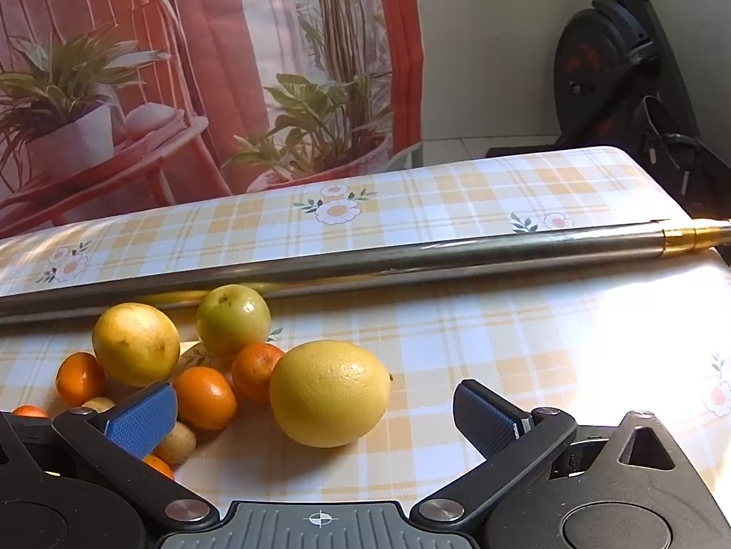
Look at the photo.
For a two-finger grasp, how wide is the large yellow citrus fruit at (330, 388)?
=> 2.3 inches.
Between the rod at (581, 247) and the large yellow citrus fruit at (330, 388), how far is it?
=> 8.1 inches.
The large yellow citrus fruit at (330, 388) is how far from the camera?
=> 7.8 inches.
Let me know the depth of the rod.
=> 10.3 inches.
